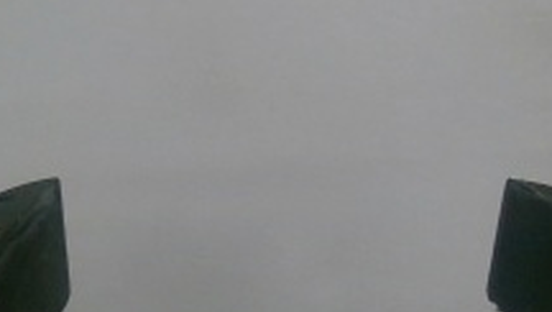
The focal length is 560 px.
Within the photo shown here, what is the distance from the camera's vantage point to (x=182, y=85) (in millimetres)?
224

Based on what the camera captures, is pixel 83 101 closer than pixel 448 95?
Yes

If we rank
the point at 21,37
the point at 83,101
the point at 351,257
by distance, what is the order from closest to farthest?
the point at 351,257 < the point at 83,101 < the point at 21,37

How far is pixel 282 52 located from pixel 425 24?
7.4cm

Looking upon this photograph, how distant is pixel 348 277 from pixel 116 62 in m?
0.130

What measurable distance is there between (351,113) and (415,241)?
0.062 m

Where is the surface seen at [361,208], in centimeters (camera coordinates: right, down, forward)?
(2.9, 1.8, 19.2)

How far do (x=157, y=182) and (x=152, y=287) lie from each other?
0.134 ft

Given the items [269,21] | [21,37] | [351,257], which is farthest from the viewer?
[269,21]

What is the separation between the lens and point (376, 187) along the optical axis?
0.199 m

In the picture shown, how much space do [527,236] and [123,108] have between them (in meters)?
0.158

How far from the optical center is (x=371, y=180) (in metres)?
0.201

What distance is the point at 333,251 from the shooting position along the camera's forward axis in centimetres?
17.8

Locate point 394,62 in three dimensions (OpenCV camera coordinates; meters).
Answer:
(0.051, -0.040, 0.251)

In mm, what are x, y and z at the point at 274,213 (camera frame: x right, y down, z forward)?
(-1, 19, 186)

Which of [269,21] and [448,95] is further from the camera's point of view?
[269,21]

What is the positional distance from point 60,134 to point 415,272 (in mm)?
133

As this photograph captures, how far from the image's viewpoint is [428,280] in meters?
0.175

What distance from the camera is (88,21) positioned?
0.247 m

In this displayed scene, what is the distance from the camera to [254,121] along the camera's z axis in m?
0.215

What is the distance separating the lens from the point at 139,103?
214 mm

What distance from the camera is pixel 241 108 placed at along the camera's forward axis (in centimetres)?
22.0

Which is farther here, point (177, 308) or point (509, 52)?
point (509, 52)
